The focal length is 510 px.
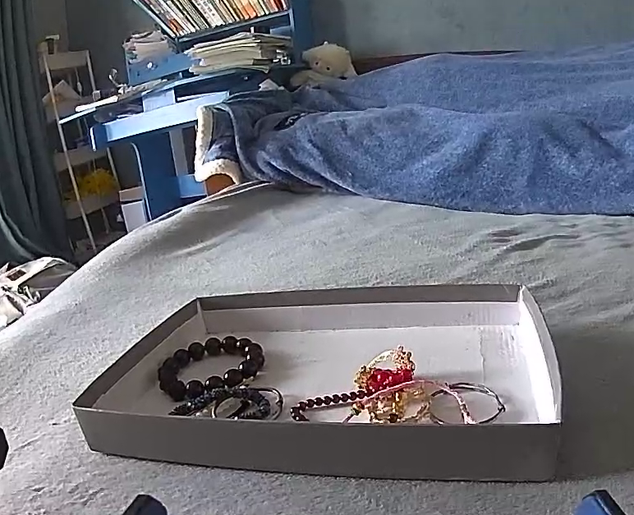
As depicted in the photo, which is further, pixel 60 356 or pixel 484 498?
pixel 60 356

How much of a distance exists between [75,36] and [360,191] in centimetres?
202.1

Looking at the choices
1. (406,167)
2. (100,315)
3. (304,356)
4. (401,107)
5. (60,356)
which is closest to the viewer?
(304,356)

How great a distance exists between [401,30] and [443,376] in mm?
1641

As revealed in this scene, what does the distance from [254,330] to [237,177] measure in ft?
2.407

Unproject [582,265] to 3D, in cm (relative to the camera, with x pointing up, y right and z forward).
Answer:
(0.1, 29.8, 51.8)

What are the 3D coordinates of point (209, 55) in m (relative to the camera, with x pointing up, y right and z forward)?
(0.593, -0.313, 1.366)

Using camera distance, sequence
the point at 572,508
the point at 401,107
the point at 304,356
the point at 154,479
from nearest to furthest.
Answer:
the point at 572,508 → the point at 154,479 → the point at 304,356 → the point at 401,107

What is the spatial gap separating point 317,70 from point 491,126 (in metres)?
0.949

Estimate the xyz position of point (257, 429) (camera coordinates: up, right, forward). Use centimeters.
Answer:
(-8.8, -3.2, 25.1)

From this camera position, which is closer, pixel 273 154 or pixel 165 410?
pixel 165 410

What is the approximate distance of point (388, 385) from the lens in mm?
314

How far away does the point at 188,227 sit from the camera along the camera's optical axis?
2.758ft

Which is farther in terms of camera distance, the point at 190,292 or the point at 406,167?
the point at 406,167

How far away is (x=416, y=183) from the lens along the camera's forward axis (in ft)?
3.218

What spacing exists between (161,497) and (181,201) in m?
2.006

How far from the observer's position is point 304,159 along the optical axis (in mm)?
1083

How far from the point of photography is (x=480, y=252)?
589 millimetres

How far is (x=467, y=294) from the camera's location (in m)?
0.396

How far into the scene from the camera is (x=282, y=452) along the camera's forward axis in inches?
9.95

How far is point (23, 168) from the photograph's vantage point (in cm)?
191.2

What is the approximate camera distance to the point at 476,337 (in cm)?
37.9

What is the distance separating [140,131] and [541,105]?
4.313 feet
